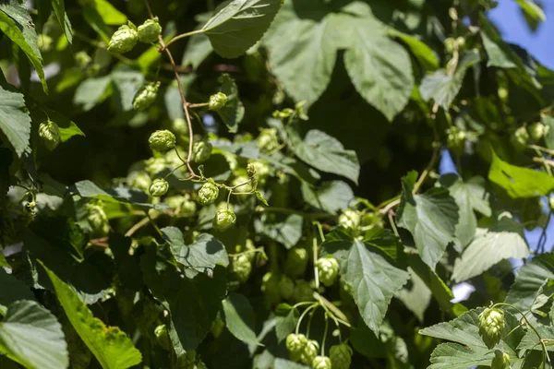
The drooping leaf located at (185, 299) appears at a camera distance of 74.6 cm.
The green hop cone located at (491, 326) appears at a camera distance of 68.5 cm.
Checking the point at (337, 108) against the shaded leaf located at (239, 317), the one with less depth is the shaded leaf located at (239, 317).
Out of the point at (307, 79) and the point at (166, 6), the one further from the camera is the point at (166, 6).
